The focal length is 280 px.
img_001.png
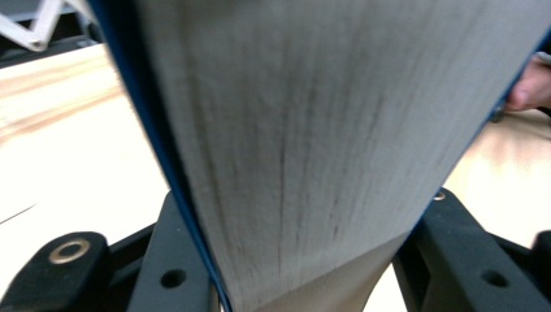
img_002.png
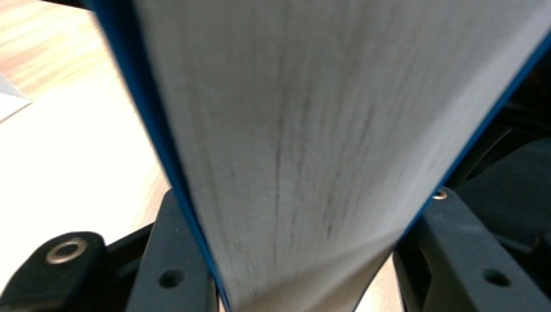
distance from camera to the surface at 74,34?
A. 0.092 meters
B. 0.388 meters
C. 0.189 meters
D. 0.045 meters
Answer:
B.
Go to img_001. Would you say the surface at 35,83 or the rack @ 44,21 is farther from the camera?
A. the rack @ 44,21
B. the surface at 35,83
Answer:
B.
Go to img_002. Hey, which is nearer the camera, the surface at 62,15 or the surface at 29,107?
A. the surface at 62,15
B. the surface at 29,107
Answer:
B.
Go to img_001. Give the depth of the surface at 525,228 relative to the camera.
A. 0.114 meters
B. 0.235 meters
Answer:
B.
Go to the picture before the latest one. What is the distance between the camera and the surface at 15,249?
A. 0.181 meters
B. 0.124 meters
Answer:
A.
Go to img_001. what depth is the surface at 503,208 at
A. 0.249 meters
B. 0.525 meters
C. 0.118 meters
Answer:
A.
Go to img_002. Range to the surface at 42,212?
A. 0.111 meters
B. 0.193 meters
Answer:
B.
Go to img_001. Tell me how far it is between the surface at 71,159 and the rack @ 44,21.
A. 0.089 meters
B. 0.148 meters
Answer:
B.
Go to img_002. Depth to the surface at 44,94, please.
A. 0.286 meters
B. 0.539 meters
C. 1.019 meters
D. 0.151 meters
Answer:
A.
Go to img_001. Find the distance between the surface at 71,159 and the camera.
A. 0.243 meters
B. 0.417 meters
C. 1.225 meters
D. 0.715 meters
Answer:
A.
